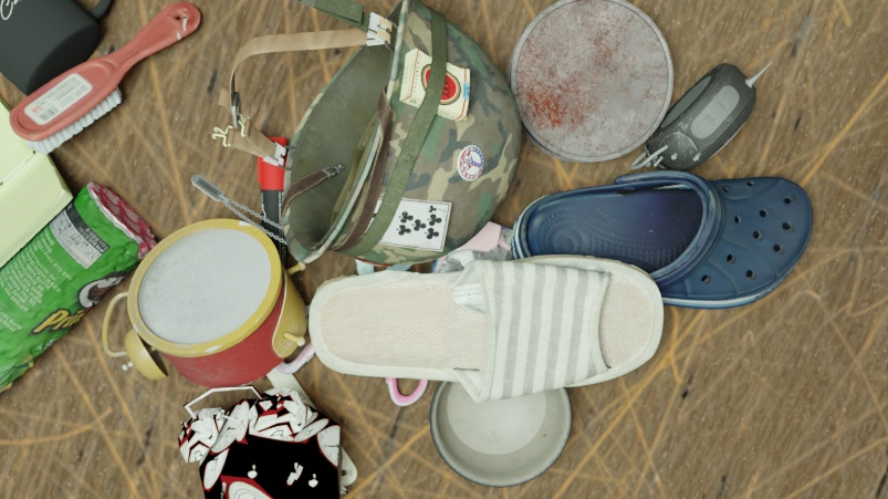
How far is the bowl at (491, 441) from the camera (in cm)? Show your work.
Opposite edges: (430, 430), (570, 430)
True size: about 11.7 cm
Size in pixels = 570 - 430 = 140 px
Focal length: about 1010 px
Distance from the camera = focal length * true size / size in pixels = 1010 * 11.7 / 140 = 84.4 cm
